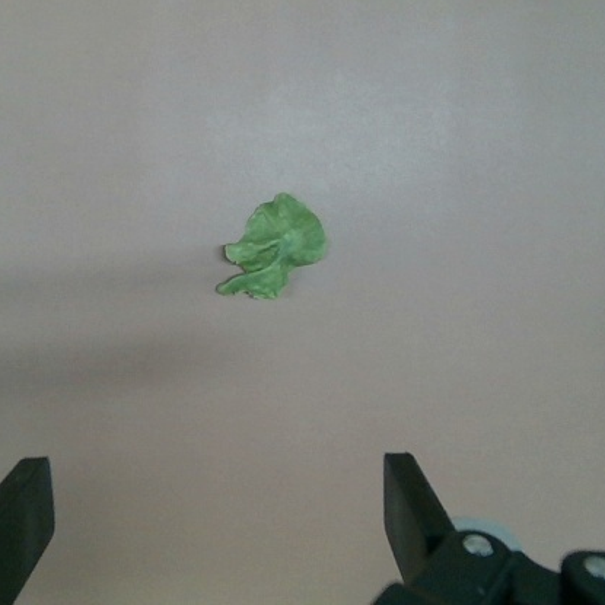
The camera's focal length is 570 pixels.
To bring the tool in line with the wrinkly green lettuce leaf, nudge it right.
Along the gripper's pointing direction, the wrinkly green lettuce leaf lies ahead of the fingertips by 43.7 cm.
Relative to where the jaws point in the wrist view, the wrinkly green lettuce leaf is 2.8 cm up.
